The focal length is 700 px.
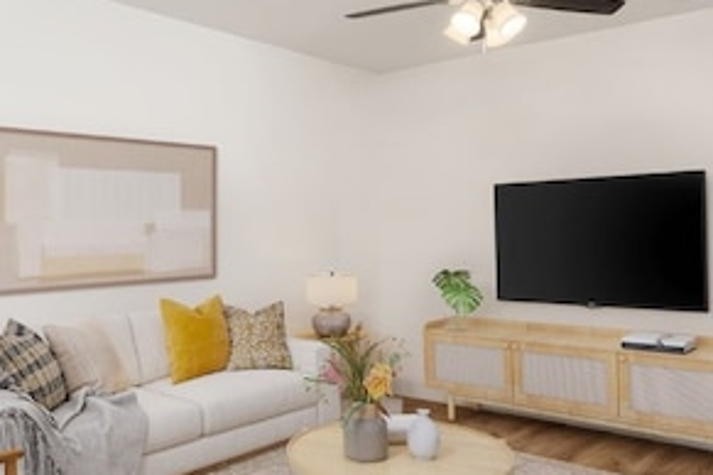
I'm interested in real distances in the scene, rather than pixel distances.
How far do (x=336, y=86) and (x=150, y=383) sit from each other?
292 centimetres

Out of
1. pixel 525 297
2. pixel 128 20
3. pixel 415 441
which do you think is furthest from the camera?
pixel 525 297

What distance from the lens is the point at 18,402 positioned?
10.3 feet

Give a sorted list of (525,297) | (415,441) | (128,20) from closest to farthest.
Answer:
(415,441)
(128,20)
(525,297)

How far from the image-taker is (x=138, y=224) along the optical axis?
436 cm

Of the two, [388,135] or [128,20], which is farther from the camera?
[388,135]

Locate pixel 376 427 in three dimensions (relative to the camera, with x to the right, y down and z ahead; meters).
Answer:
(0.08, 0.80, 2.95)

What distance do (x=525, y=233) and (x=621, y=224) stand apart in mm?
689

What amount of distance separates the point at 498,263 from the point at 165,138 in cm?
256

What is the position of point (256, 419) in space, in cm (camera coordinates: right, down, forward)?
(-59, 107, 409)

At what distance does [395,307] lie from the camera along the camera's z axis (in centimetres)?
599

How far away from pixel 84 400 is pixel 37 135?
4.90ft

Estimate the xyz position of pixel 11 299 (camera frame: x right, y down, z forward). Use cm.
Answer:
(-189, 34, 378)

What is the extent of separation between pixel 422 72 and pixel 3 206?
11.2ft

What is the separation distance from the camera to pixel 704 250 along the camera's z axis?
171 inches

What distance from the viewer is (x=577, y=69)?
492cm

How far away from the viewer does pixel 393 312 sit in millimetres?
5999

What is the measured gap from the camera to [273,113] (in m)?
5.26

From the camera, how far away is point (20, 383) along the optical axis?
132 inches

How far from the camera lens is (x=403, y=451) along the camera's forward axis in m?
3.11

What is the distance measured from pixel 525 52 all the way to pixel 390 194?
1606 millimetres

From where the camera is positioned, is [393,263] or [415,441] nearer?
[415,441]

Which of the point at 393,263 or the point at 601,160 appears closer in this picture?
the point at 601,160
